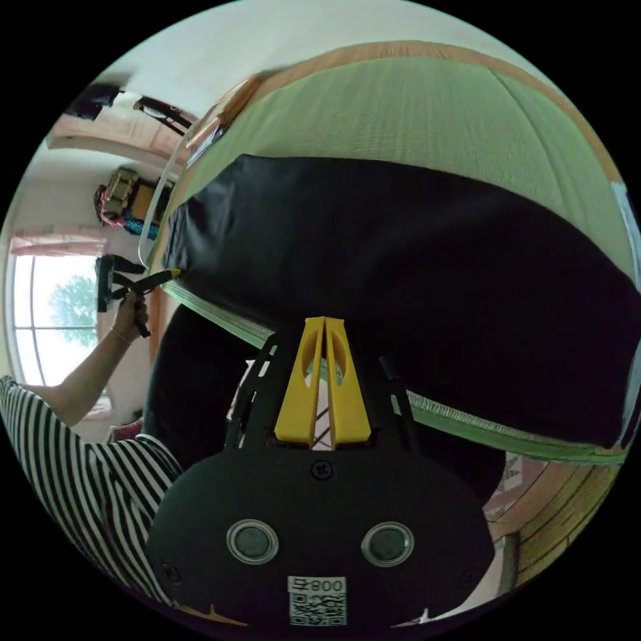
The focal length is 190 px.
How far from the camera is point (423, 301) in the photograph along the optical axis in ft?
0.446

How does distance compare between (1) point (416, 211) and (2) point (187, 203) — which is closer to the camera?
(1) point (416, 211)

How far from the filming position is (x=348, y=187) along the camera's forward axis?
0.149m

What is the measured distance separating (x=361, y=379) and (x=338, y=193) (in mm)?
172

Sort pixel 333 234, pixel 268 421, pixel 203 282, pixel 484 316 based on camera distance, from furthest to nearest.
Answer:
pixel 203 282 → pixel 333 234 → pixel 484 316 → pixel 268 421

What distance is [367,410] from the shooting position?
68 mm

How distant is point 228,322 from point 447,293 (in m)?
0.282

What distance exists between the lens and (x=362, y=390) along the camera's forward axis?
76 millimetres

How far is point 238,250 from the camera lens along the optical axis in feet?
0.816

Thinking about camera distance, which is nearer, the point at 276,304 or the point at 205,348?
the point at 276,304

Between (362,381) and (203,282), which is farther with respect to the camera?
(203,282)

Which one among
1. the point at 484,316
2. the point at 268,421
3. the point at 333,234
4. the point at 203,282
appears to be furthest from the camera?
the point at 203,282

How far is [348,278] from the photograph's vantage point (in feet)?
0.540

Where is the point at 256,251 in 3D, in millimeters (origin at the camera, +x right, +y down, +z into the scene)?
(-88, -101, 226)

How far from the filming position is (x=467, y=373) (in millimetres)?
119

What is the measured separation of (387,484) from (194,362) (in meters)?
0.363

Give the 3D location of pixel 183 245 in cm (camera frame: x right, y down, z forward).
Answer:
(-33.4, -19.8, 35.0)

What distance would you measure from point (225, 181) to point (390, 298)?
39.4 cm

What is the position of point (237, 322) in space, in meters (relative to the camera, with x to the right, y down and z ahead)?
(-0.124, -0.008, 0.256)

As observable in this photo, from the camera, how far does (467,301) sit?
0.119 meters

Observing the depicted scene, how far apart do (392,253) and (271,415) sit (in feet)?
0.472

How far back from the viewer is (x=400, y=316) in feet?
0.478

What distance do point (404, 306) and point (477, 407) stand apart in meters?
0.106
